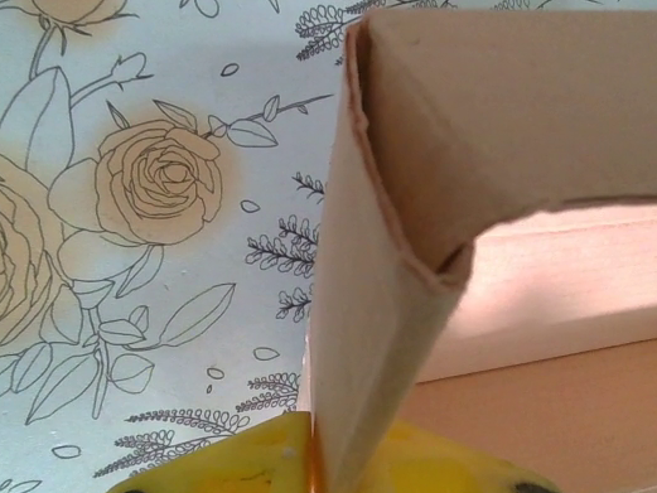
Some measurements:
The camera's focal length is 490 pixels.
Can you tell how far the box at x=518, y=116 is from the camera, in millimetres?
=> From the lens, the box at x=518, y=116 is about 59 mm away.
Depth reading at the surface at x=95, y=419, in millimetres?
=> The depth at the surface at x=95, y=419 is 104 mm.
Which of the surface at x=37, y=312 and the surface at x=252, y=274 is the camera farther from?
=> Of the surface at x=37, y=312 and the surface at x=252, y=274, the one sitting further away is the surface at x=252, y=274.
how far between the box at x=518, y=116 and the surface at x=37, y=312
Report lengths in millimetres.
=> The surface at x=37, y=312 lies at a distance from the box at x=518, y=116 of about 92 mm.
